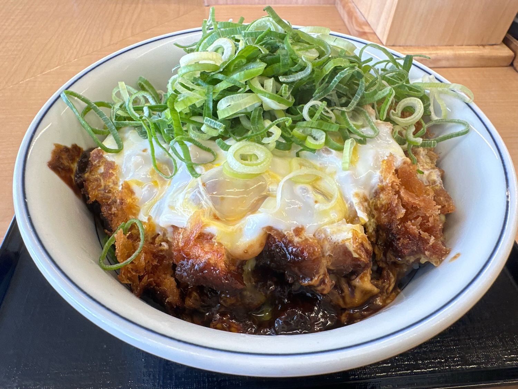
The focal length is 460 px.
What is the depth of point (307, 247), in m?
0.140
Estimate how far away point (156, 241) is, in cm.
15.3
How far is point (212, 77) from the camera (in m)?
0.162
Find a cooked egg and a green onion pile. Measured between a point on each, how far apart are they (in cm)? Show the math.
Cooked egg: at (255, 193), depth ≈ 15.2 cm
Green onion pile: at (272, 96), depth ≈ 15.6 cm
Gap in the image plane ≈ 3.3 cm
Depth gap = 15.6 - 15.2 = 0.4 cm
Distance = √(gap in the image plane² + depth gap²) = √(3.3² + 0.4²) = 3.3 cm
